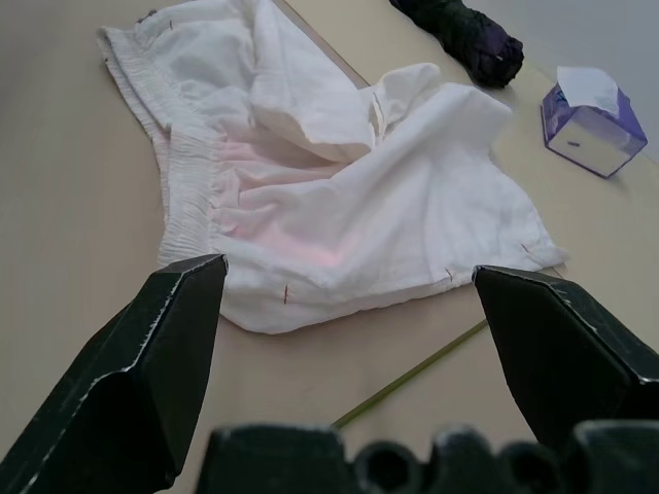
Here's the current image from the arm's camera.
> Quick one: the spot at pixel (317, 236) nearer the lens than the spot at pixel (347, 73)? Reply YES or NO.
YES
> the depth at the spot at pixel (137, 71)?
about 0.321 metres
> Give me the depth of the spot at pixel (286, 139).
about 0.290 metres
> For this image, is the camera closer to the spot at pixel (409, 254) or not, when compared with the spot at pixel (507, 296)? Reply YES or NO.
NO
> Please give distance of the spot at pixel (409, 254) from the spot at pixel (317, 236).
about 0.063 metres
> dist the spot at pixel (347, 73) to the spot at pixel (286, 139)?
about 0.180 metres
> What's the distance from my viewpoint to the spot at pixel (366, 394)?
about 0.221 metres
